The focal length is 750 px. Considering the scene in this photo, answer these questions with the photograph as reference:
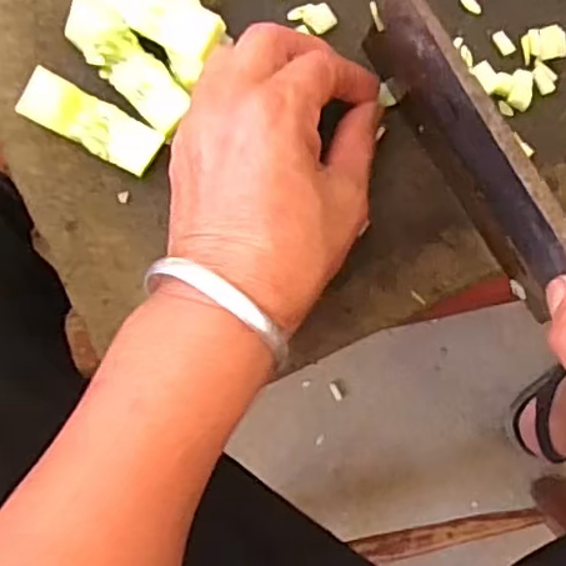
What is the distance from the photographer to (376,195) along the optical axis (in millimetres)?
355

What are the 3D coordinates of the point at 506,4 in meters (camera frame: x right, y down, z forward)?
(0.111, -0.139, 0.358)

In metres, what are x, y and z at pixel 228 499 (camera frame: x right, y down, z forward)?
(-0.027, 0.115, 0.408)

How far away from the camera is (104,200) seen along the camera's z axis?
36.1cm

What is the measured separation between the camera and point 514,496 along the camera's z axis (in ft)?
2.365

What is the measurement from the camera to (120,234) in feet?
1.181

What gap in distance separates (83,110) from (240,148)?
4.03 inches

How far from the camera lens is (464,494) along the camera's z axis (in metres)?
0.734

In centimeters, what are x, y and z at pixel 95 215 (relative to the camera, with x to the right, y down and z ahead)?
(-8.4, -3.2, 36.1)

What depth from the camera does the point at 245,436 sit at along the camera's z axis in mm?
763

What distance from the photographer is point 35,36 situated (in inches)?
14.58

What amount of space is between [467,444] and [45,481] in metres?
0.552

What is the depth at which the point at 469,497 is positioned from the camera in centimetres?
73.3

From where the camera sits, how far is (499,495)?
2.380 ft

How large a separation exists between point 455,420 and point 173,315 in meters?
0.524

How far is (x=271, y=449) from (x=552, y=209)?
1.782ft
